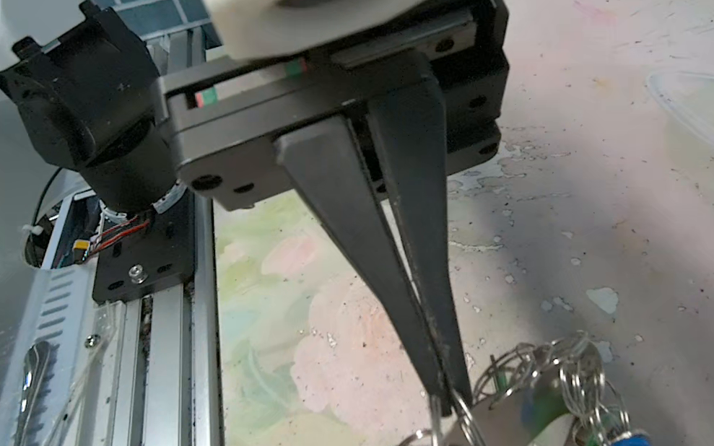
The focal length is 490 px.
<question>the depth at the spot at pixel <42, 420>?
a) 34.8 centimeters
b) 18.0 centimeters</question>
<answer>a)</answer>
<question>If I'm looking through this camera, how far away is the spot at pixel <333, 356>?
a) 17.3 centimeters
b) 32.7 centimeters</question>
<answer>b)</answer>
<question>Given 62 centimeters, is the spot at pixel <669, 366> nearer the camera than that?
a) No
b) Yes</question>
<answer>b)</answer>
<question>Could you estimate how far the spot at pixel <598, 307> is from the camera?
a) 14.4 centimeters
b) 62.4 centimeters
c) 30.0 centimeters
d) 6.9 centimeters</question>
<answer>c)</answer>
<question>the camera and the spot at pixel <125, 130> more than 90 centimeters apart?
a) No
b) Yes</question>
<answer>a)</answer>
